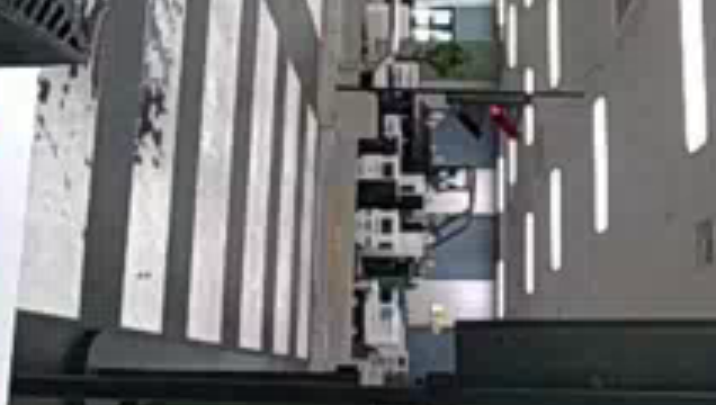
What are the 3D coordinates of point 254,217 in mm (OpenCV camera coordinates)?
(-623, 97, 4431)

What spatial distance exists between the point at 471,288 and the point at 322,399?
201.21 inches

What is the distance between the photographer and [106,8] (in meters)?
2.564

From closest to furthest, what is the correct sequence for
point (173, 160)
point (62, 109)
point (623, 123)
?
point (62, 109) < point (173, 160) < point (623, 123)

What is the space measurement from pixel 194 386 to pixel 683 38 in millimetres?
3872

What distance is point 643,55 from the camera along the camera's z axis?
17.084ft

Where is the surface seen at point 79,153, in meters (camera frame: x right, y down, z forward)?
(-0.897, -0.155, 2.367)

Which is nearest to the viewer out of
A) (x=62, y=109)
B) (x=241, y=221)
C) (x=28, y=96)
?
(x=28, y=96)

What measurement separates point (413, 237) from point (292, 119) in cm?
186.2

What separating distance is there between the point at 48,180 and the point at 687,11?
3744 millimetres

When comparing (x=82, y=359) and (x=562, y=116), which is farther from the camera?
(x=562, y=116)

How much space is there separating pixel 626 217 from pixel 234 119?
9.517 ft

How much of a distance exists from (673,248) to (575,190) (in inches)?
75.44

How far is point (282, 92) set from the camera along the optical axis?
16.571 ft

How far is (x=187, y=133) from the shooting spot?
131.73 inches

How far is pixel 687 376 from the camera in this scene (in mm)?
1605

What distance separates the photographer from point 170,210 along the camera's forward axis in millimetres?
3123

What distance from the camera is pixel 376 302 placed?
21.735ft

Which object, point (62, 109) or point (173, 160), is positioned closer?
point (62, 109)

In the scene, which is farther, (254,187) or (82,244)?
(254,187)

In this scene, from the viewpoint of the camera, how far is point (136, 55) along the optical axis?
281.0 centimetres

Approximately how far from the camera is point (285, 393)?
5.386 feet

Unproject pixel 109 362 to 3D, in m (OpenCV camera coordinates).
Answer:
(-0.874, 0.566, 2.531)
